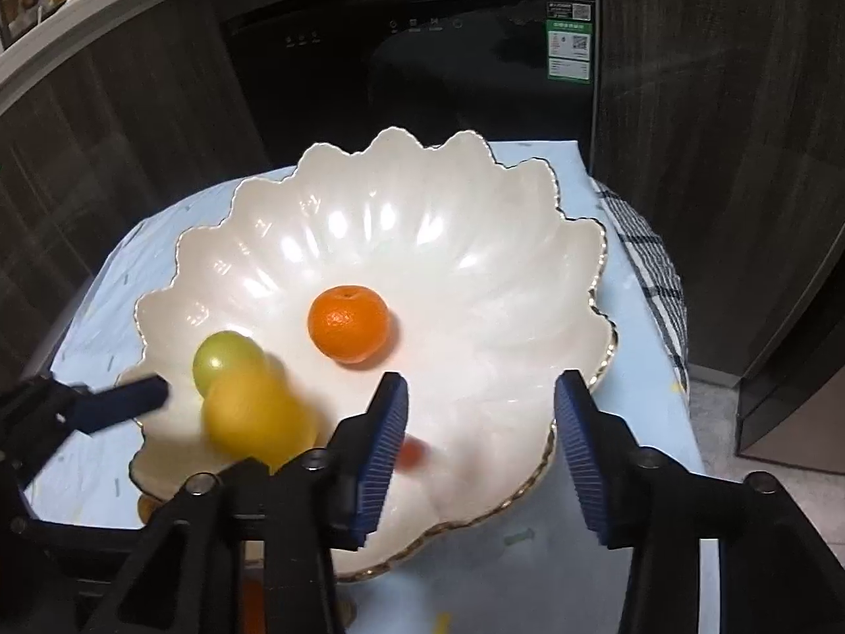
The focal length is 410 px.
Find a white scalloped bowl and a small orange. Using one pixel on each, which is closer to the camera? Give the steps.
White scalloped bowl: at (487, 280), depth ≈ 25.0 cm
Small orange: at (348, 321), depth ≈ 20.4 cm
Depths: 20.4 < 25.0
Closer: small orange
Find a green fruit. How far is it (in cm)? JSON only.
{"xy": [223, 351], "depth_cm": 18.5}
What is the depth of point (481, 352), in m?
0.224
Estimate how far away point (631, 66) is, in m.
0.334
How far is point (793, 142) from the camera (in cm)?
29.9
